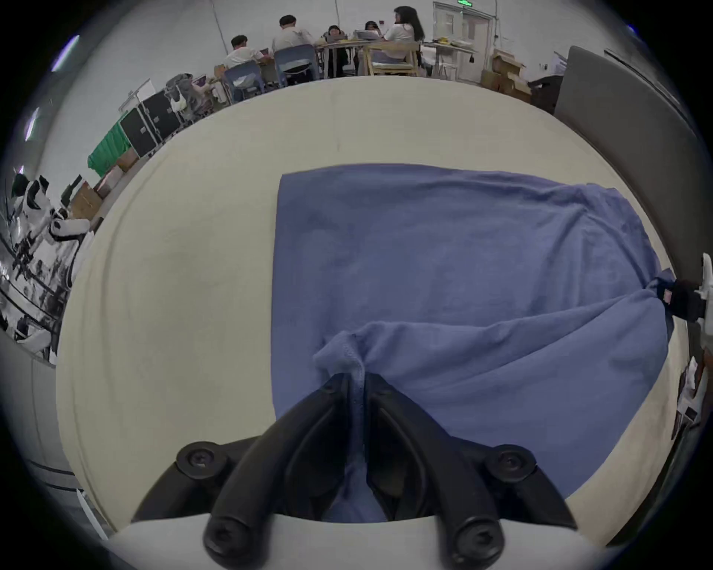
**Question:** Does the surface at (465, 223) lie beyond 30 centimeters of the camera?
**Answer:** No

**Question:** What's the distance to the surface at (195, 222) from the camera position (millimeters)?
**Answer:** Approximately 202 millimeters

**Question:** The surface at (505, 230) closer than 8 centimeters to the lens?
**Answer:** No

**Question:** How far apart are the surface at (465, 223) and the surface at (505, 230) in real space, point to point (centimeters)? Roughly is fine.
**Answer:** Approximately 5 centimeters

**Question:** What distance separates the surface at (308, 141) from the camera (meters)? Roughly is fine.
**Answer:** Approximately 0.26 meters

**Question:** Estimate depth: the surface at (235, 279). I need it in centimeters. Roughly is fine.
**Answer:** Approximately 16 centimeters

